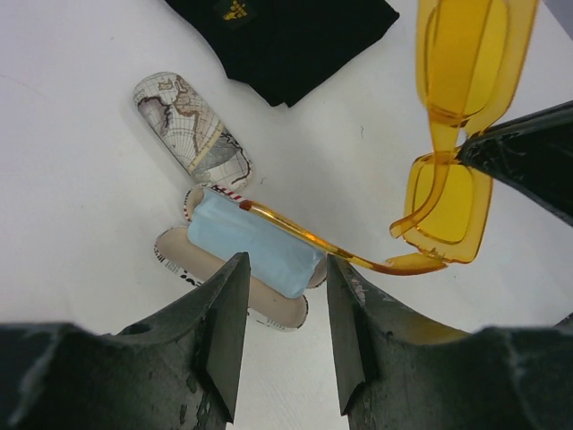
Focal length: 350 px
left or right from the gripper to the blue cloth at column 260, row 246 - Left.
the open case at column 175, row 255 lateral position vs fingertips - 10 cm left.
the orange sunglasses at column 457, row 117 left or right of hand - Right.
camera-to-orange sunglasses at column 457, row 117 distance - 16 cm.
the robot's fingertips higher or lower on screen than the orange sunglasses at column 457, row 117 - Lower.
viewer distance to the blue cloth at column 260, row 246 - 34 cm.
